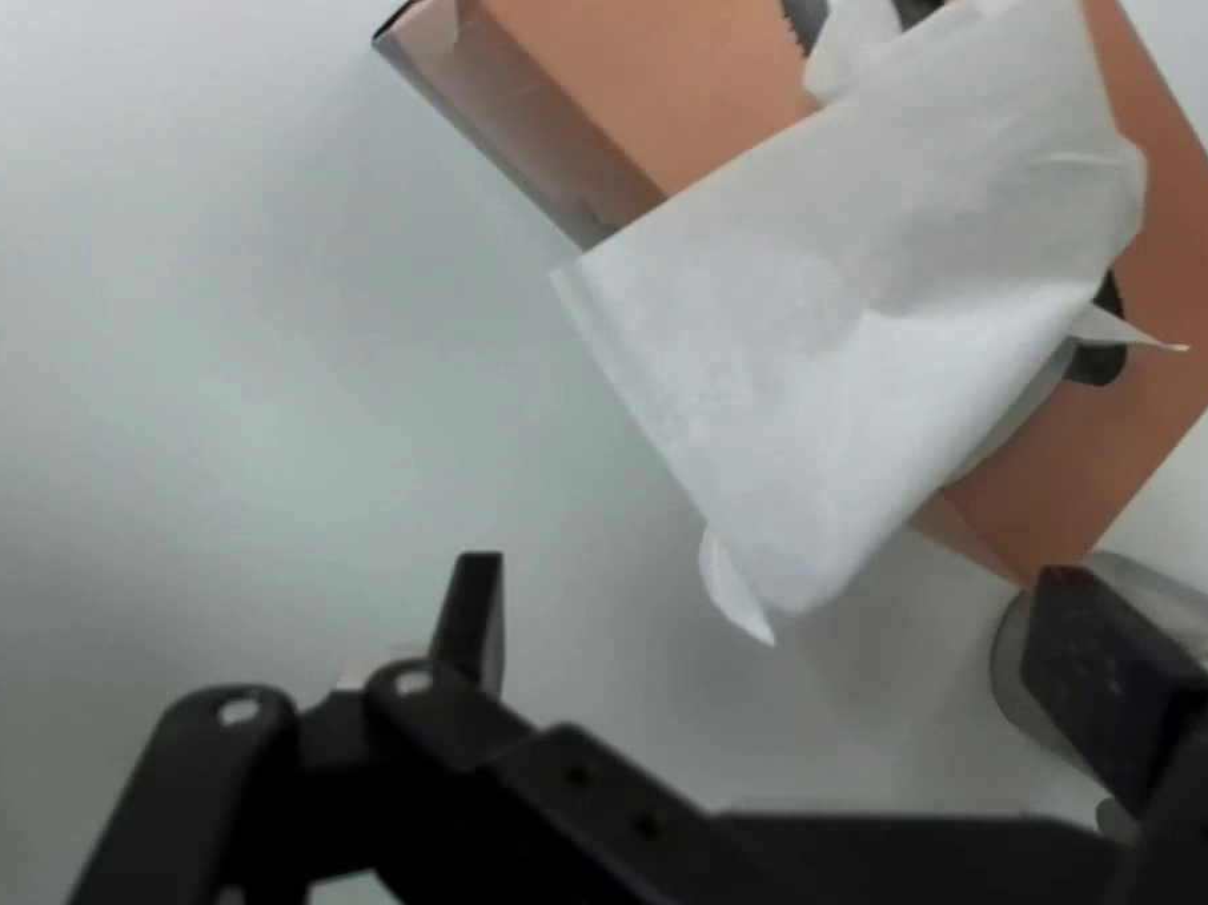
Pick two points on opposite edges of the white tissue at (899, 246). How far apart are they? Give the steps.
Physical span ≈ 9.3 cm
Opposite edges: (666, 458), (1096, 69)
Span in the image = √((1096 − 666)² + (458 − 69)²) = 580 px
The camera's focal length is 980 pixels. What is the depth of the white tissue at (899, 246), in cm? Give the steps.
Depth = focal length × physical span / span in the image = 980 × 9.3 / 580 = 15.7 cm
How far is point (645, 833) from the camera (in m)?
0.084
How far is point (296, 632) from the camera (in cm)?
34.4
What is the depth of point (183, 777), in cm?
9.6
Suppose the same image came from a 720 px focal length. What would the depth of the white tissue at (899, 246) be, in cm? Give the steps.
Depth = focal length × physical span / span in the image = 720 × 9.3 / 580 = 11.5 cm
